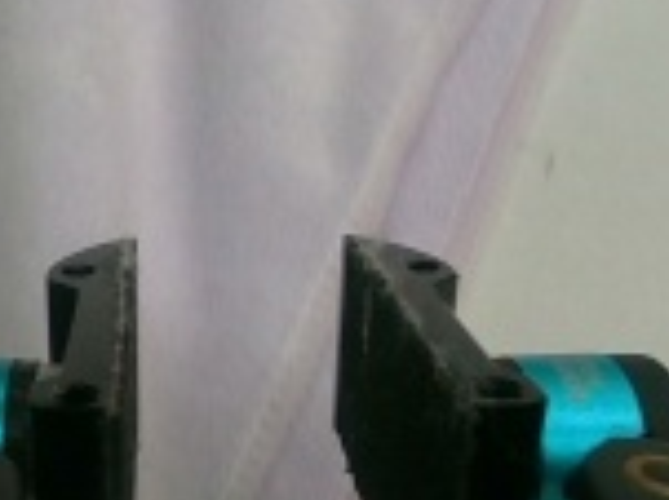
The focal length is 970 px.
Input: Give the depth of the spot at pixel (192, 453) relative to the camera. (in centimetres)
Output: approx. 13.0 cm
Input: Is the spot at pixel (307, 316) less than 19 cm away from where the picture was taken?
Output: yes
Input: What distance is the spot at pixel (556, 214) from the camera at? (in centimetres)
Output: approx. 17.0 cm
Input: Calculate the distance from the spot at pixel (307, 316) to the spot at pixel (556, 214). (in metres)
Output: approx. 0.048 m
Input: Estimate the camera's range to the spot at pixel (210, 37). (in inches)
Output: approx. 7.3 in
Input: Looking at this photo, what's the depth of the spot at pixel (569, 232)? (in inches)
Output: approx. 6.6 in
